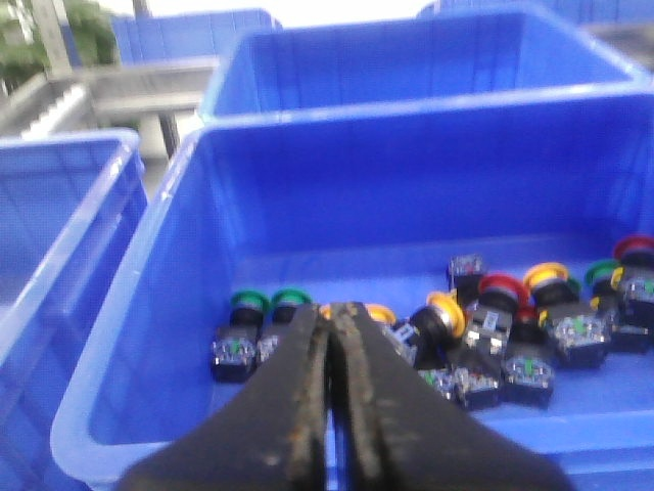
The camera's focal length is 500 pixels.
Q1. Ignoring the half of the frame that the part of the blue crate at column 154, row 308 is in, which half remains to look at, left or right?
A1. Right

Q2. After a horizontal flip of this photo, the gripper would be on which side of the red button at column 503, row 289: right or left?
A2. Right

